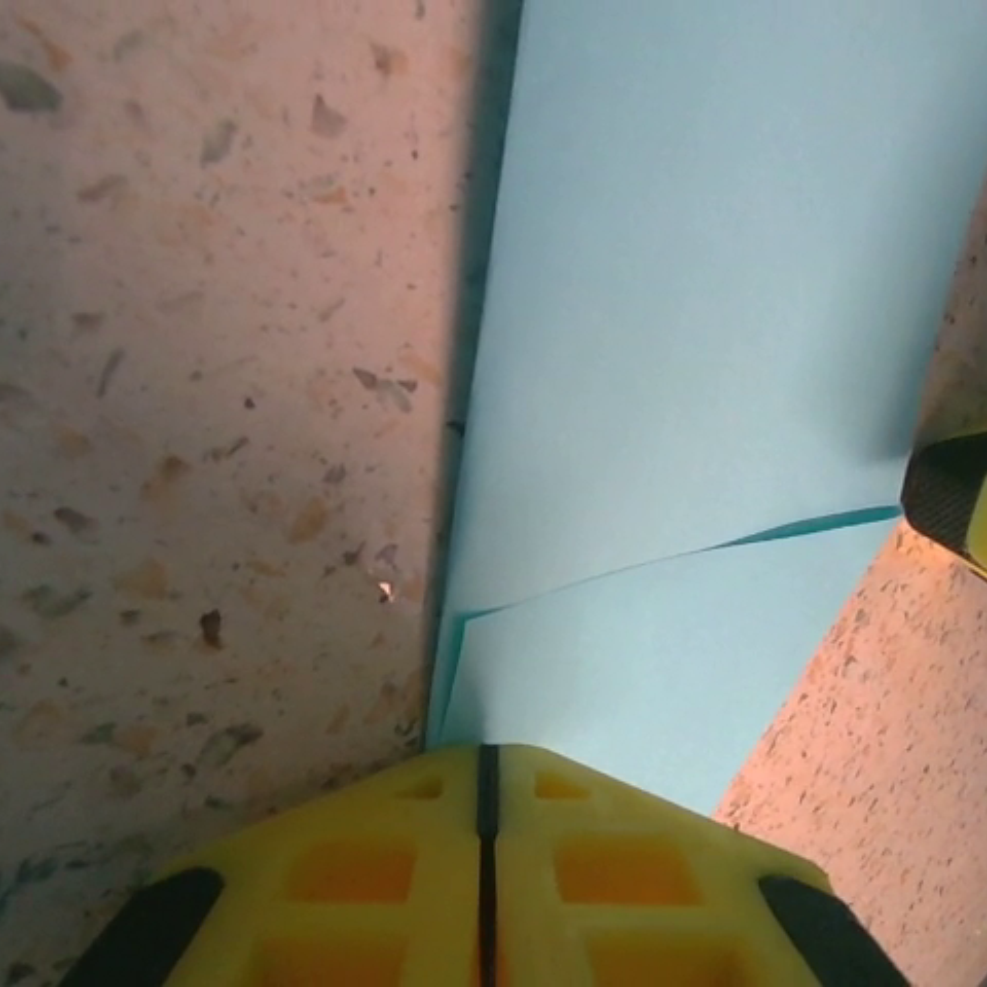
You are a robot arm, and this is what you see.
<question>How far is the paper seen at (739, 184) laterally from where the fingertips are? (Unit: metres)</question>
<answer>0.029 m right</answer>
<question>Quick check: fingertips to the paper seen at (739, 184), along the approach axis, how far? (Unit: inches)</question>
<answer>1.3 in</answer>
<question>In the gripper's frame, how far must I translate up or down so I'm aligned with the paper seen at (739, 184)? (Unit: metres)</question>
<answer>0.063 m up</answer>
